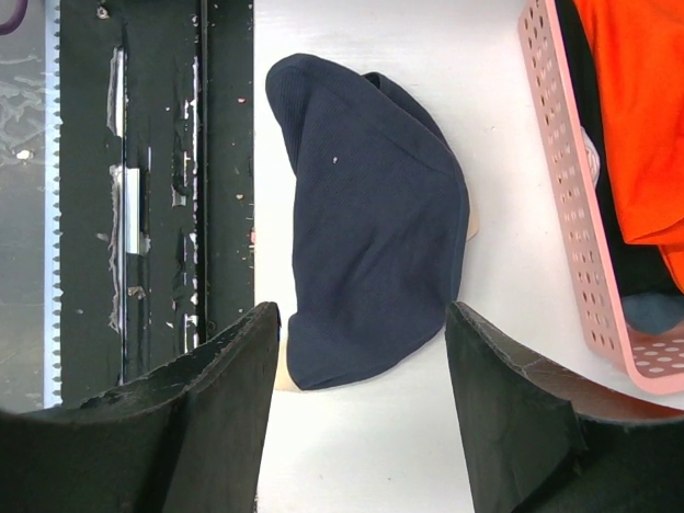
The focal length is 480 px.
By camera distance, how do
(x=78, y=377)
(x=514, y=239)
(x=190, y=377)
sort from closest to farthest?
(x=190, y=377) < (x=514, y=239) < (x=78, y=377)

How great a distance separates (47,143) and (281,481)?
334 mm

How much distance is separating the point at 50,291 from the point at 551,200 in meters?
0.409

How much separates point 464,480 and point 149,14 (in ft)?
1.483

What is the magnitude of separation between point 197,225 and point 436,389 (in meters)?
0.233

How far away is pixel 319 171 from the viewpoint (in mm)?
343

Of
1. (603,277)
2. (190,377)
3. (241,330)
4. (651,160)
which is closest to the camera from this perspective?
(190,377)

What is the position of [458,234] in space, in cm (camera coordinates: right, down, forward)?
(8.5, -1.6, 33.9)

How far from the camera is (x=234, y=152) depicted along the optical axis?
0.398 meters

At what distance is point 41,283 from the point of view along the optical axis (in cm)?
39.6

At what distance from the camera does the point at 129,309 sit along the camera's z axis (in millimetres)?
390

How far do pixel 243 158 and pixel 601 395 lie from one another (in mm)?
360

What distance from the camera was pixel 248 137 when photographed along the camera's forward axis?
0.397 m

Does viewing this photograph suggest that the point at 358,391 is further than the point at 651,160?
Yes

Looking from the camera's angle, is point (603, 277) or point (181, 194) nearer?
point (603, 277)

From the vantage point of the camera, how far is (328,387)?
1.203ft

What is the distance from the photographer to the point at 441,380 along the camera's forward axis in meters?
0.369

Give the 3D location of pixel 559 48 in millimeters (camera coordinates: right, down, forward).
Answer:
(136, -129, 287)

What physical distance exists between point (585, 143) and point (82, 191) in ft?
1.244

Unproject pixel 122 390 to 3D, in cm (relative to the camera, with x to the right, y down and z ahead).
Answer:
(-3.8, 2.3, 8.3)

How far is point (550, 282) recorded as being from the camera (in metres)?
0.362

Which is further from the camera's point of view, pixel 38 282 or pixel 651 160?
pixel 38 282

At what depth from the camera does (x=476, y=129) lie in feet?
1.217
